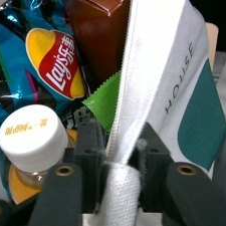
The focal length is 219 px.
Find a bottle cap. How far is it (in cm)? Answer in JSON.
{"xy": [32, 136], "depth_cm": 9.7}
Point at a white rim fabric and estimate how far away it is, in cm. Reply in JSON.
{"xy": [153, 75], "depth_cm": 8.6}
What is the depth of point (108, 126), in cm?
12.9
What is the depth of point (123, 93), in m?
0.089
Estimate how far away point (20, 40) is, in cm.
14.1
